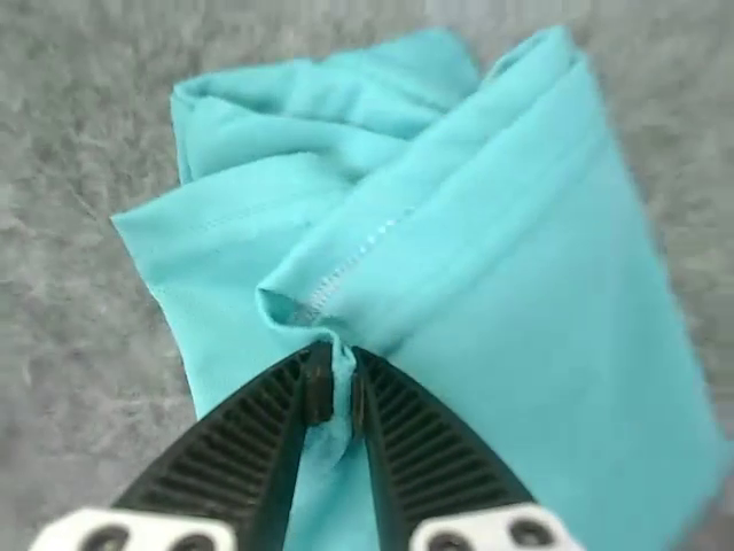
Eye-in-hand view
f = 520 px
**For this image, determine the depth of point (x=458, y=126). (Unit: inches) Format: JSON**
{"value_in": 5.0}

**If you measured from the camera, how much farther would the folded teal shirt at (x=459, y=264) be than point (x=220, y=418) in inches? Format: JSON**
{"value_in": 1.3}

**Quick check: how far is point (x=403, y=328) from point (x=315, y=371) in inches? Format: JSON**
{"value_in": 1.1}

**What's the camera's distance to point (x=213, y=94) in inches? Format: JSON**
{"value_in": 5.1}

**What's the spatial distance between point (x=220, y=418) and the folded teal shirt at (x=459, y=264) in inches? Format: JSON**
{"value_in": 2.7}

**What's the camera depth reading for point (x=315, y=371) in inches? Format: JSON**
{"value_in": 4.7}

